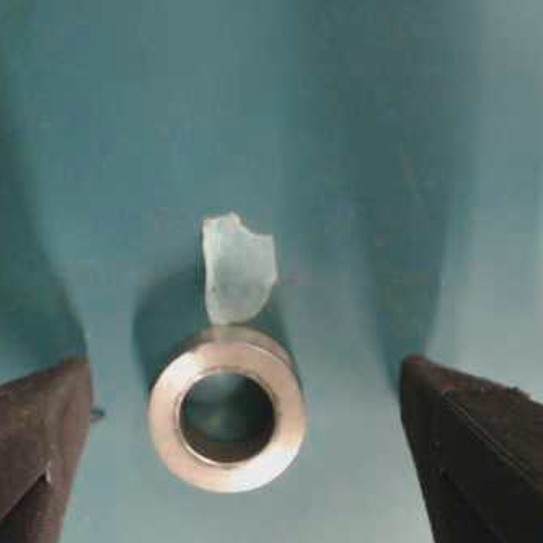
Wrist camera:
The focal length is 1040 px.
Camera distance of the washer? Measure in centimetres. -> 17.2 cm
Give me a length estimate for the pale blue-white scrap. Measure in centimetres. -> 1.7 cm
i need the depth for the pale blue-white scrap
Measure in centimetres. -> 16.7 cm
Grasp planning: width of the pale blue-white scrap? Measure in centimetres. -> 1.2 cm
